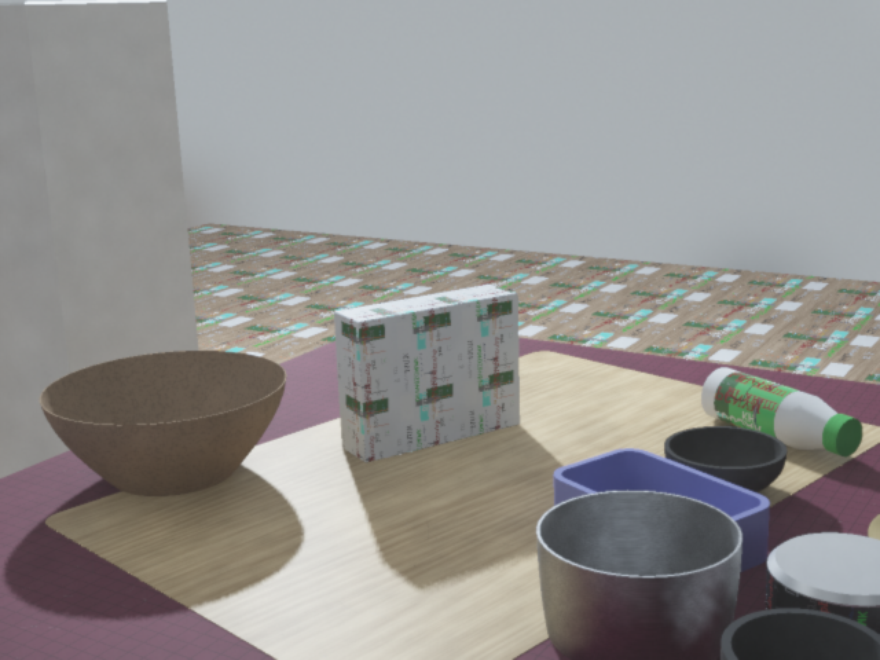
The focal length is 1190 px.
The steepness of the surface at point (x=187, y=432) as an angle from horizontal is 73°.
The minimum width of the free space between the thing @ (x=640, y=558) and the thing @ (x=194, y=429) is 26.3 cm.
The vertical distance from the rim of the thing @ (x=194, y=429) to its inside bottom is 7.0 cm.
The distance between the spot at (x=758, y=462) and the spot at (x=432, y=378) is 25.7 cm.
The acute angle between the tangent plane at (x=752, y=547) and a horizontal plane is 90°.
